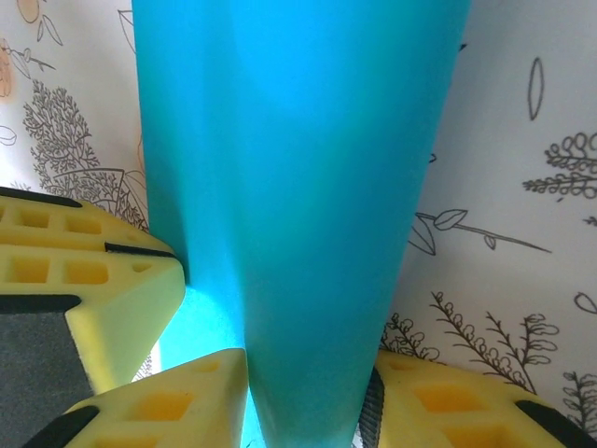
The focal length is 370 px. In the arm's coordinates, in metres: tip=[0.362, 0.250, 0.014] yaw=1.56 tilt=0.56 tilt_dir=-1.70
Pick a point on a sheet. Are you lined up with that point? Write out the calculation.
Sheet: pixel (298, 168)
Spot straight below the gripper: (305, 362)
Offset right in the image ≈ 0.004 m
Offset up in the image ≈ 0.053 m
Image right, in the arm's axes = (cos(yaw), sin(yaw)) = (cos(1.56), sin(1.56)) = (0.011, 1.000)
Image up, in the arm's axes = (-sin(yaw), cos(yaw)) = (-1.000, 0.011)
Move = offset right × image right + offset up × image up = 0.004 × (0.011, 1.000) + 0.053 × (-1.000, 0.011) = (-0.053, 0.005) m
Goal = tip + move = (0.362, 0.250) + (-0.053, 0.005) = (0.309, 0.255) m
Distance to move = √((-0.053)² + 0.005²) = 0.053 m
Lined up (within 0.02 m)? 0.053 ≥ 0.02, so no
